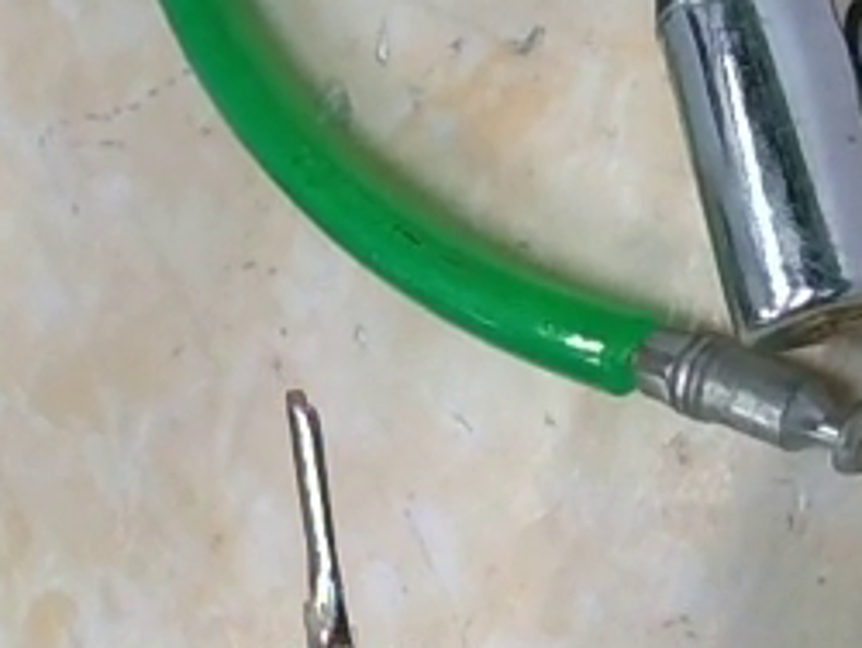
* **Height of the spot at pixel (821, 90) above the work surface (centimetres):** 2
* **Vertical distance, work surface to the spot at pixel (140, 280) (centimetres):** 0
